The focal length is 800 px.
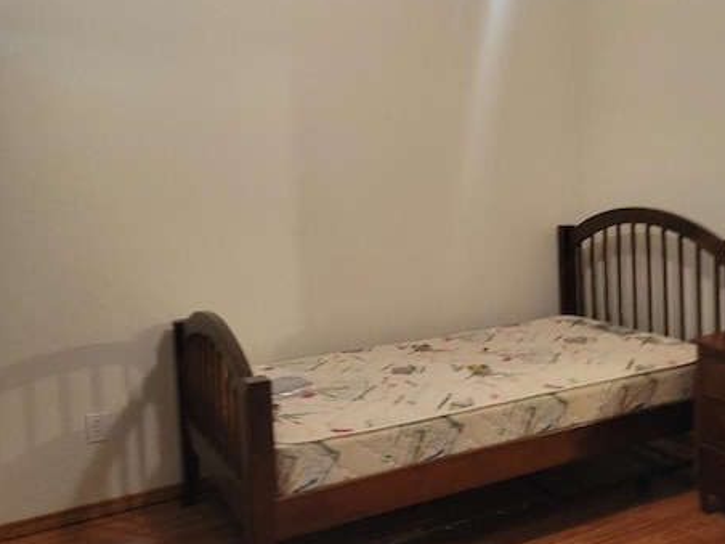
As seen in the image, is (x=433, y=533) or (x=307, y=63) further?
(x=307, y=63)

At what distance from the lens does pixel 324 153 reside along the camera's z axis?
340cm

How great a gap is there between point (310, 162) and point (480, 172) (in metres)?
0.85

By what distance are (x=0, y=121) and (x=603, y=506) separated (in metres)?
2.61

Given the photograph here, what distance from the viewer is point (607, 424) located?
281 centimetres

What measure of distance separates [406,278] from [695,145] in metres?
1.38

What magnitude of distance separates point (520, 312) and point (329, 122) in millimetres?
1340

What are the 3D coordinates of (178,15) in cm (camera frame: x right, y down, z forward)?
(-71, -99, 310)

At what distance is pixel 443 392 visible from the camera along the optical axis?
8.94 ft

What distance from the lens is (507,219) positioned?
3.81 m

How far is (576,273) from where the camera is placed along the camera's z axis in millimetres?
3886

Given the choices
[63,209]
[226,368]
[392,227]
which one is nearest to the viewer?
[226,368]

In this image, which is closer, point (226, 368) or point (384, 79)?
point (226, 368)

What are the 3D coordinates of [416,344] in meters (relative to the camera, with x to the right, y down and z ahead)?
(0.23, 0.31, 3.46)

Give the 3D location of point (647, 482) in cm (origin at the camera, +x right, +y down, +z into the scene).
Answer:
(110, 81, 304)

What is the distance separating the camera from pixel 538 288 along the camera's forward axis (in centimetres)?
394

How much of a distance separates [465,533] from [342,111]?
5.83ft

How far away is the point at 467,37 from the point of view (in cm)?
365

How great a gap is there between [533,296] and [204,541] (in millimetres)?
1934

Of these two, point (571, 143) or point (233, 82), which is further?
point (571, 143)

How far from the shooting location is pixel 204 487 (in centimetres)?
327

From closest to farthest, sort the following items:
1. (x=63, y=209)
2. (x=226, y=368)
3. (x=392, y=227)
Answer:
(x=226, y=368), (x=63, y=209), (x=392, y=227)

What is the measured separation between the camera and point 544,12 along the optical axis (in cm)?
380
